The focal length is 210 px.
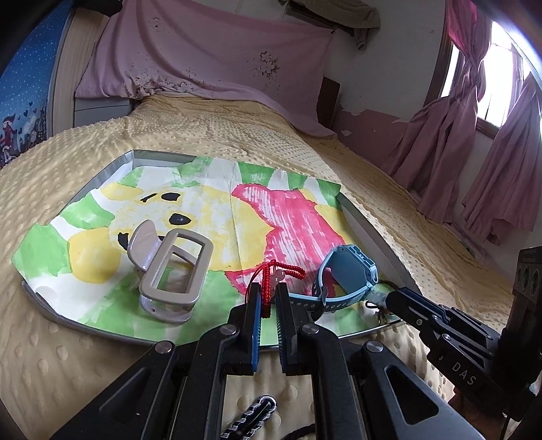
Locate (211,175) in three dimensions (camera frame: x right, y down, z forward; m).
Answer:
(-0.079, -0.085, 0.277)

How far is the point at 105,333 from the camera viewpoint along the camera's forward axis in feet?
0.23

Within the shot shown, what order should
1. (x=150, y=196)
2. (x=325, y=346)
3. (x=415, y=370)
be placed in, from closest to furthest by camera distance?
(x=325, y=346), (x=415, y=370), (x=150, y=196)

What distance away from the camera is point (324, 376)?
49 mm

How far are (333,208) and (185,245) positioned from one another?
24.5 cm

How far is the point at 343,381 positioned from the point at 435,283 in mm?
517

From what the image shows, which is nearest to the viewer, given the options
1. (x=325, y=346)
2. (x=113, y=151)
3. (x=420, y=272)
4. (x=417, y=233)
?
(x=325, y=346)

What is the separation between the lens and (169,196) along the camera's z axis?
228 mm

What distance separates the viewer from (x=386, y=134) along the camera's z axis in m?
1.04

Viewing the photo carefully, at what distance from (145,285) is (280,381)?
100 millimetres

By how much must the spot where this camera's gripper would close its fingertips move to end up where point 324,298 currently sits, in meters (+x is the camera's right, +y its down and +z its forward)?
(0.043, 0.012, 0.017)

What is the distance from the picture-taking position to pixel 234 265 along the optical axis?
17.8 cm

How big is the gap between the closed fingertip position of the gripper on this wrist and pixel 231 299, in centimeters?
3.6

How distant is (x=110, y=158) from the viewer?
262 mm

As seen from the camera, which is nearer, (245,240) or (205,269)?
(205,269)

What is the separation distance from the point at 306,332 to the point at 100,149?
0.42 metres

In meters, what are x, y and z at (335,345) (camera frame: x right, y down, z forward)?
(0.023, 0.038, 0.062)

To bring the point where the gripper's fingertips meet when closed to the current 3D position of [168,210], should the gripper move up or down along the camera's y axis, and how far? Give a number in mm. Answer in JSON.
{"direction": "up", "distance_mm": 63}

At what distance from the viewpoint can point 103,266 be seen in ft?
0.41

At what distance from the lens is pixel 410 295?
0.470ft

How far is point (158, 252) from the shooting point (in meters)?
0.12

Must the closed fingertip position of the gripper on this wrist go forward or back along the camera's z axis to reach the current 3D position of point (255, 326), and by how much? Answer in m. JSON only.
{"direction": "back", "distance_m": 0.051}

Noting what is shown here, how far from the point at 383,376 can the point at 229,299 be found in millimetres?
122

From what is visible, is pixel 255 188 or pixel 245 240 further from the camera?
pixel 255 188

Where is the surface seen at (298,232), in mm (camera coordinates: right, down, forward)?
(38, -5, 259)

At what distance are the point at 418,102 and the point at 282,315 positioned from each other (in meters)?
1.34

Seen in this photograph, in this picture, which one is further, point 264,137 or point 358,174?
point 358,174
